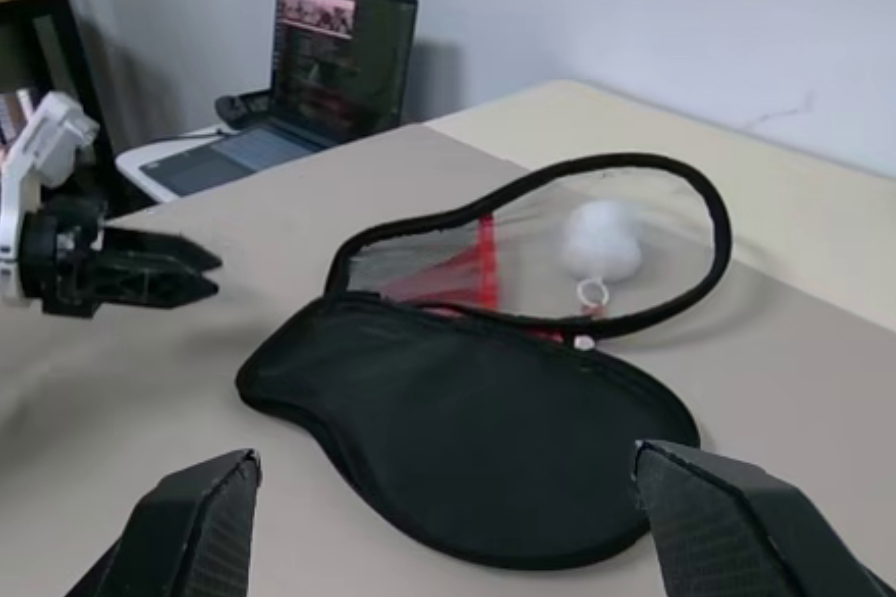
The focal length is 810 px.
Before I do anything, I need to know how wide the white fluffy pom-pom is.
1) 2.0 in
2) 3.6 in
1

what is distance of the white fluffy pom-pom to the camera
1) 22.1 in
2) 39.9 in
1

